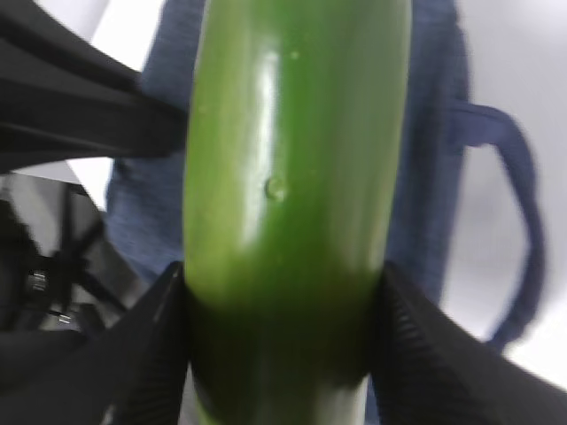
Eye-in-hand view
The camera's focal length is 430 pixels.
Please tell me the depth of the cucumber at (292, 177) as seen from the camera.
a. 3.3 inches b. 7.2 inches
a. 3.3 inches
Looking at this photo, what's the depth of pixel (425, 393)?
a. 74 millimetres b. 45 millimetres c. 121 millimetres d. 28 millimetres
a. 74 millimetres
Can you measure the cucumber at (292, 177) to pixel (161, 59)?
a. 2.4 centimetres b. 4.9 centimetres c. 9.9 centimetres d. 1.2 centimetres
c. 9.9 centimetres
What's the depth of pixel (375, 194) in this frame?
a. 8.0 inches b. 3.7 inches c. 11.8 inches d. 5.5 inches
b. 3.7 inches
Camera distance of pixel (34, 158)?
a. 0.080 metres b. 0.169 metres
b. 0.169 metres
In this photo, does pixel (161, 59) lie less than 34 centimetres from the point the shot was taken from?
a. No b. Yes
b. Yes
